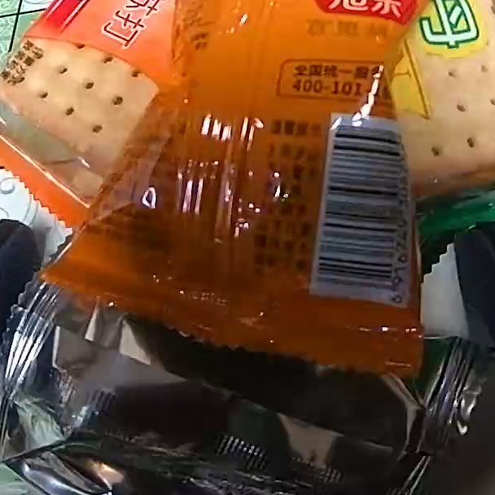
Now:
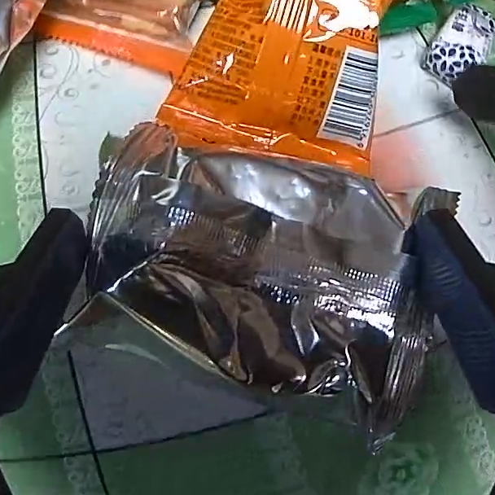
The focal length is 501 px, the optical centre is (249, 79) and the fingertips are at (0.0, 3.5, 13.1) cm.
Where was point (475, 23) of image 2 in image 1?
out of view
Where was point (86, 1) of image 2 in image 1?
[31, 139]
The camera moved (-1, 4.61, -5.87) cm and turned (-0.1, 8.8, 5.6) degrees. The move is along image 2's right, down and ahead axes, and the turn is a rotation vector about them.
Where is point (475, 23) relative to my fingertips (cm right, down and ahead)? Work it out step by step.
Match in image 1: out of view, so can't triangulate
Depth ≈ 17.0 cm
Right of the camera ≈ 8.3 cm
Down from the camera ≈ -2.1 cm
Offset = (right, down, depth) - fingertips = (8.3, -2.1, 17.0) - (0.0, 3.5, 13.1) = (8.3, -5.6, 3.9) cm
If I closed now, would that point be between the fingertips? no
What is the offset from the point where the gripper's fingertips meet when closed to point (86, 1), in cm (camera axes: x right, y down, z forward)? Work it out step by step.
Match in image 1: (31, 139)
Lens distortion: large, but it mostly cancels out here
Corrected for the turn = (31, 139) rotated by (0.1, -8.8, -5.6) degrees = (-60, 170)
Shift in y = 170 - 1 = 169 px
Pixels from centre = 170 - 79 = 91 px
Depth = (focal length · move down - pixels from centre · move ahead) / shift = (501 · 4.61 - 91 · (-5.87)) / 169 = (2309.61 - (-534.17)) / 169 = 2843.78 / 169 = 16.8 cm
Right of the camera ≈ -5.7 cm
Down from the camera ≈ -2.7 cm
Offset = (right, down, depth) - fingertips = (-5.7, -2.7, 16.8) - (0.0, 3.5, 13.1) = (-5.7, -6.2, 3.7) cm
If I closed now, would that point be between the fingertips? no
